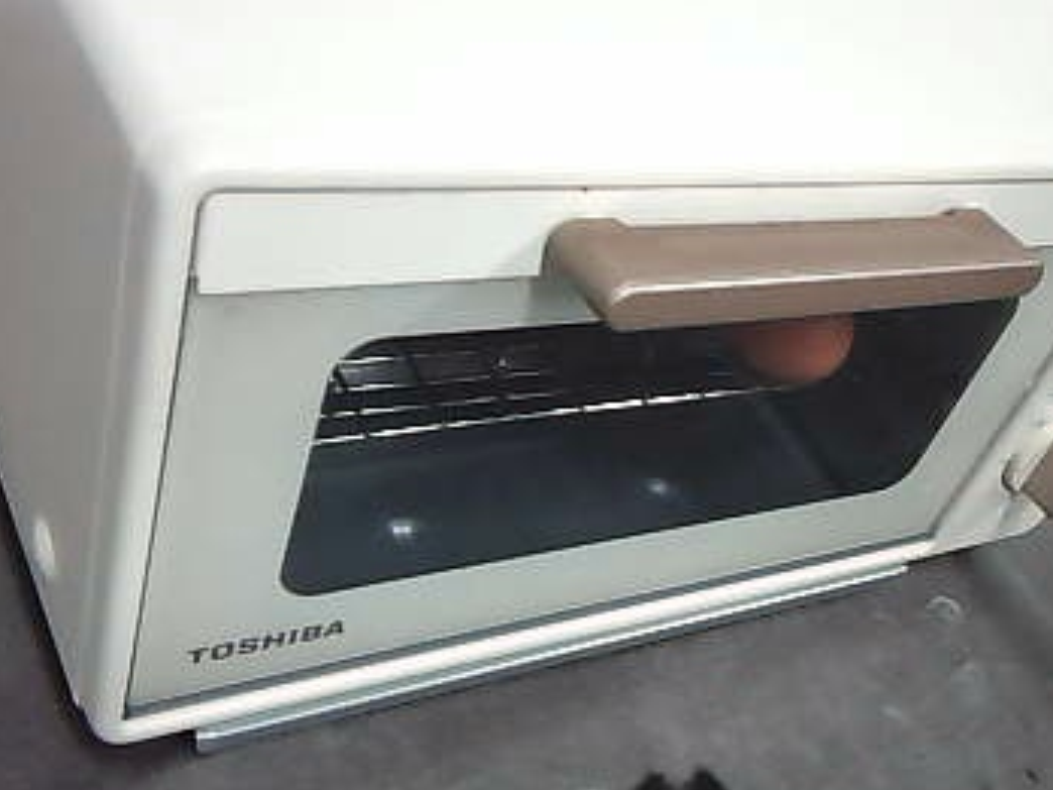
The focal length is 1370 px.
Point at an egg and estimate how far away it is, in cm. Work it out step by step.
Location: (803, 349)
Edges: (741, 356), (853, 345)
Size in pixels = √((853 - 741)² + (356 - 345)²) = 113 px
Actual size ≈ 3.4 cm
Distance from the camera = focal length · actual size / size in pixels = 1370 · 3.4 / 113 = 41.2 cm
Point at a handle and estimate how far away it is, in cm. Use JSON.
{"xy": [649, 279], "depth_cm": 28.6}
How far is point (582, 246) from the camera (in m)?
0.29
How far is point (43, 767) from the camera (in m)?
0.37
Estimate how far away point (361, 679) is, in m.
0.39
